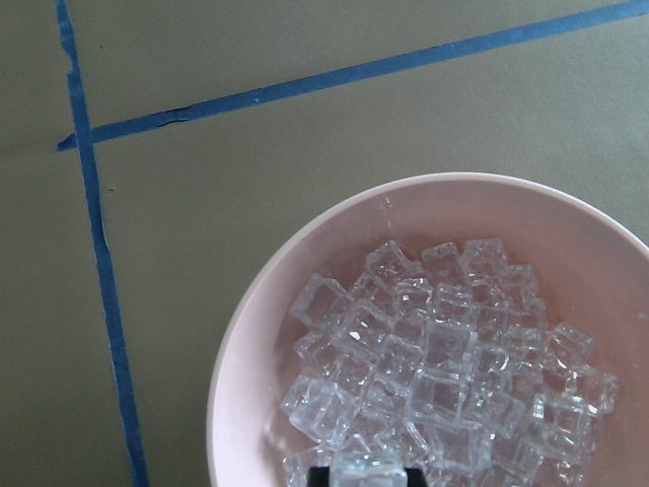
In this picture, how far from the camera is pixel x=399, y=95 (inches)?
11.7
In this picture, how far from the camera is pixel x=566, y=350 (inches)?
9.5
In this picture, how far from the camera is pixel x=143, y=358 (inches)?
11.4
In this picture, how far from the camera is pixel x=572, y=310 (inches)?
9.5
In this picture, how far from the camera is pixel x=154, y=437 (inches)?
11.2
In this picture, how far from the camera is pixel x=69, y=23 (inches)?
12.3
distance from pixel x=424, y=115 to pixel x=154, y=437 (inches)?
10.2
